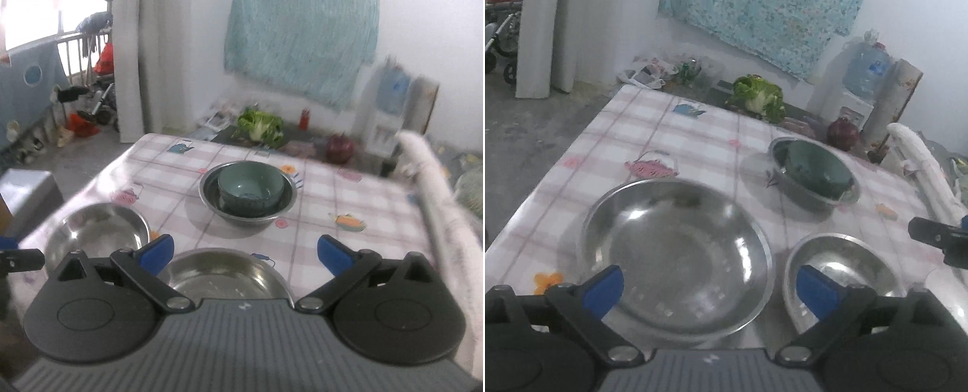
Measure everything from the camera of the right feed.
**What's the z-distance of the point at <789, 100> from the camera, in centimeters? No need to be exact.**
Somewhere near 218 cm.

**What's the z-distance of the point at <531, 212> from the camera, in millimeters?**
About 278 mm.

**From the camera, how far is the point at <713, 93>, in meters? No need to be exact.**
That's 0.82 m.

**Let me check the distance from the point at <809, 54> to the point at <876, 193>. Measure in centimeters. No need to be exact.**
They're about 173 cm apart.

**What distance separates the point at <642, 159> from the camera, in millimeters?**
About 411 mm from the camera.

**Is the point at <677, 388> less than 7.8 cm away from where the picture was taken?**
Yes.

